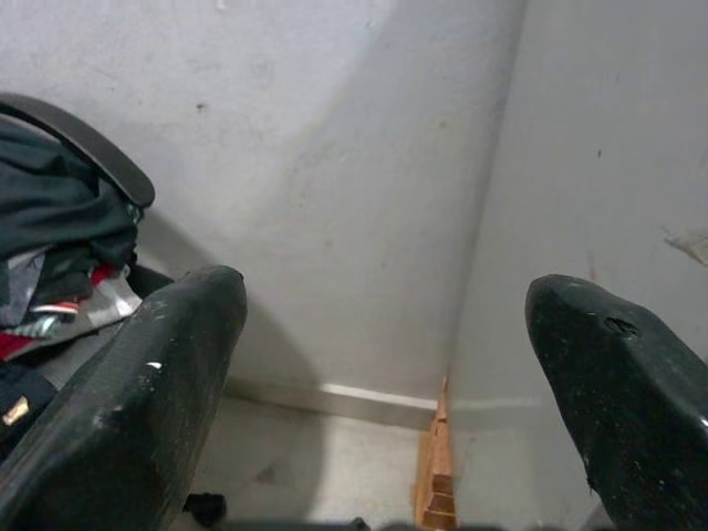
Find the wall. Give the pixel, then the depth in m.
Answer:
(331, 165), 0.648 m

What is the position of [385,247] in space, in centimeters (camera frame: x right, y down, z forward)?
(4.7, -2.9, 71.9)

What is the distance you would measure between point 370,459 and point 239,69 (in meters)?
0.751

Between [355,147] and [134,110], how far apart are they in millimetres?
323

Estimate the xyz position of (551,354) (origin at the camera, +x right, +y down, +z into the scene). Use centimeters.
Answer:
(4.0, 1.8, 9.1)

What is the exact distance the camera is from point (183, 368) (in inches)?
2.67

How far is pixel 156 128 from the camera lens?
65.4 centimetres

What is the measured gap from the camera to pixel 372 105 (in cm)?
58.7

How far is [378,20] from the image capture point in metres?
0.527

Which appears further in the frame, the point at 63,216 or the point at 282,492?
the point at 282,492

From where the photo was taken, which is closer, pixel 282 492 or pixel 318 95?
pixel 318 95

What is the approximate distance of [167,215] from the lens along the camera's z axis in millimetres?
742

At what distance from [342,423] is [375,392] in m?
0.116

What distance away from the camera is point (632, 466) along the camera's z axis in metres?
0.067

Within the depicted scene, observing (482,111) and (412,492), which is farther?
(412,492)

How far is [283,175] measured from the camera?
26.36 inches

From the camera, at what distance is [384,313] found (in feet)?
2.641

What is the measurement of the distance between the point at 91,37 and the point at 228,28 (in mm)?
193
